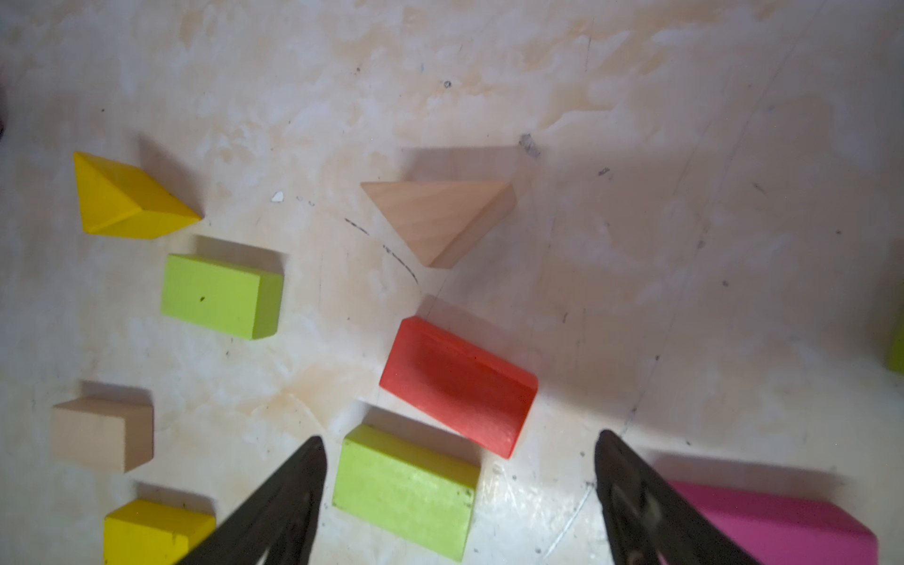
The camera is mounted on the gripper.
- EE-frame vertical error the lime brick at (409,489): down 4.4 cm
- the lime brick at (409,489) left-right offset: left 1.9 cm
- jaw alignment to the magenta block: right 10.3 cm; down 2.3 cm
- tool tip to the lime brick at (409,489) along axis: 1.9 cm
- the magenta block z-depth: 9.9 cm
